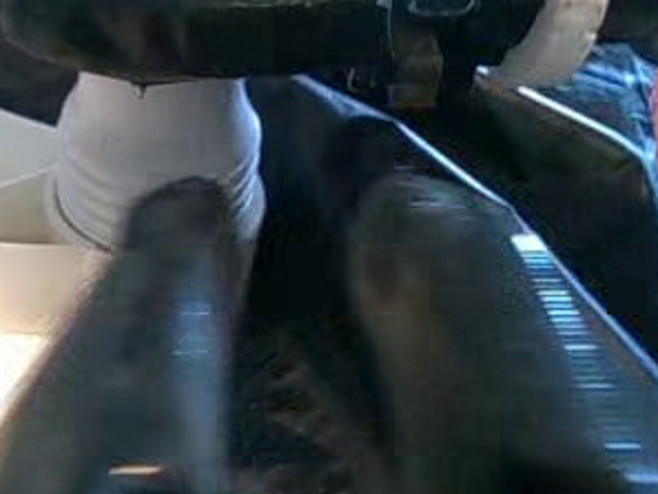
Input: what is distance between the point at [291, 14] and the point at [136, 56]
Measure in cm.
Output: About 2.6 centimetres.
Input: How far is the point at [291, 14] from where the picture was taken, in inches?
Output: Approximately 5.6 inches.
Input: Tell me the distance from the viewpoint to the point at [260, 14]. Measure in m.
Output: Roughly 0.139 metres.
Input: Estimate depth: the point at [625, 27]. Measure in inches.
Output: Looks like 7.6 inches.
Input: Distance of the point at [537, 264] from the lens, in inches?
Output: Estimated at 3.2 inches.
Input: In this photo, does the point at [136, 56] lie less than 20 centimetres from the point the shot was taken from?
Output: yes
